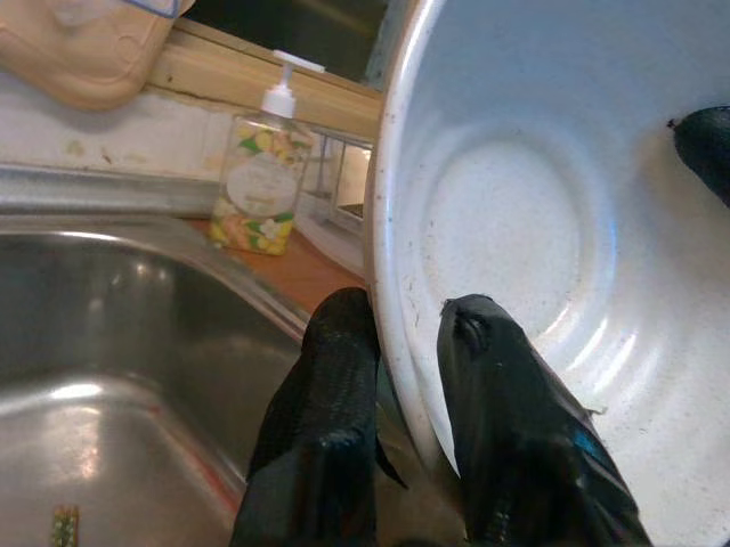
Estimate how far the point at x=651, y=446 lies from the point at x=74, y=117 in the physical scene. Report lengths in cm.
Approximately 47.8 cm

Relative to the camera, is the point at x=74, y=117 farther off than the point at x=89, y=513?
Yes

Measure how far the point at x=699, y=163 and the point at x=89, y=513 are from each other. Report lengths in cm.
Approximately 41.2 cm

